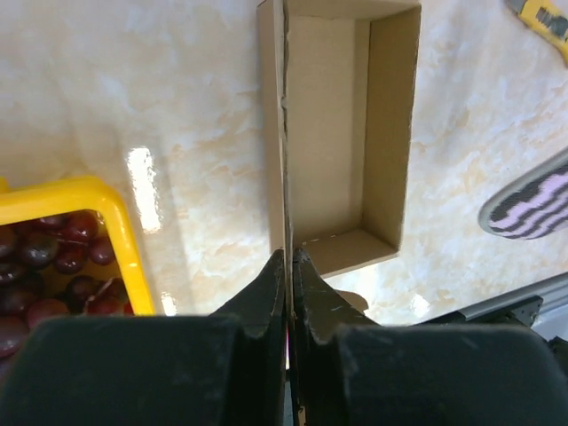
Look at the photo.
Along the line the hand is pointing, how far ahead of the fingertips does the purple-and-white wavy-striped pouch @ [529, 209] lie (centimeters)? Approx. 7.9 cm.
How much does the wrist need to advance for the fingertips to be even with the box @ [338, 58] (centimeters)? Approx. 16.9 cm.
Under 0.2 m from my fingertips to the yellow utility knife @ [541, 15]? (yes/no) No.
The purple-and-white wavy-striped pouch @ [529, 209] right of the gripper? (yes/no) Yes.
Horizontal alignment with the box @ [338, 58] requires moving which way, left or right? Right.
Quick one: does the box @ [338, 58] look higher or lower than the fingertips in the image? Higher.
